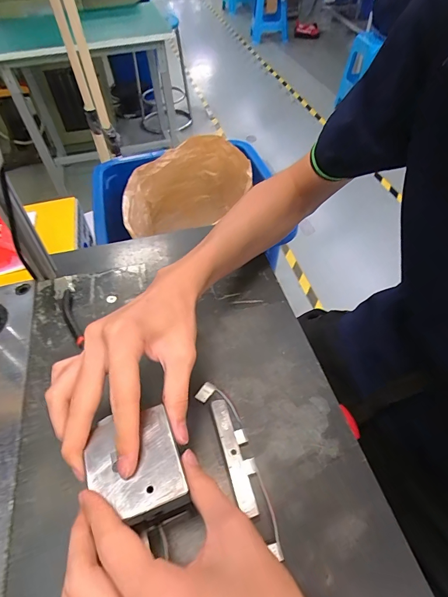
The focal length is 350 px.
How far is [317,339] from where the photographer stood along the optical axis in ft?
1.802

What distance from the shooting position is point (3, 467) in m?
0.305

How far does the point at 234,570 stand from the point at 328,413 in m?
0.184

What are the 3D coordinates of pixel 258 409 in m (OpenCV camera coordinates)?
(0.033, 0.107, 0.335)

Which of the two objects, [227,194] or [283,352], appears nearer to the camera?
[283,352]

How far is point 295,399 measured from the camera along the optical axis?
34.1 centimetres

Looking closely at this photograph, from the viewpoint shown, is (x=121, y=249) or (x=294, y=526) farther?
(x=121, y=249)

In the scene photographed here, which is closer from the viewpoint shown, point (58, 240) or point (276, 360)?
point (276, 360)

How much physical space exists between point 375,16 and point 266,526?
2.903 m

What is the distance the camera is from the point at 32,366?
366 mm

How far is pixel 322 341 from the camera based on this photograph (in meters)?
0.537

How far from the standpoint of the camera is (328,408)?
0.333 m

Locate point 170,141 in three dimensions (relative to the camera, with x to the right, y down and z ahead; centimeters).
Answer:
(-40.1, -117.5, 260.4)

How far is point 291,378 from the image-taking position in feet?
1.162

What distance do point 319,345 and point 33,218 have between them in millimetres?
557

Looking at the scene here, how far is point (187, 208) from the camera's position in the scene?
1108 millimetres

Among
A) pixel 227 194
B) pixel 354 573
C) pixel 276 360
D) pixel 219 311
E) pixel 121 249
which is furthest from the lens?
pixel 227 194

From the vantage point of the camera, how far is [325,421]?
0.326 meters

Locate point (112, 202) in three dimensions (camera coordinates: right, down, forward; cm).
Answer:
(-33.9, -29.1, 105.2)

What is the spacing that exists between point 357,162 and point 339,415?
0.258 m

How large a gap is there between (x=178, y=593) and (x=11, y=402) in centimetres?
27.0

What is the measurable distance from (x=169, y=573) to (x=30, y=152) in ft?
9.449

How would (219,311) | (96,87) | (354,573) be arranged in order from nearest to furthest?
(354,573), (219,311), (96,87)
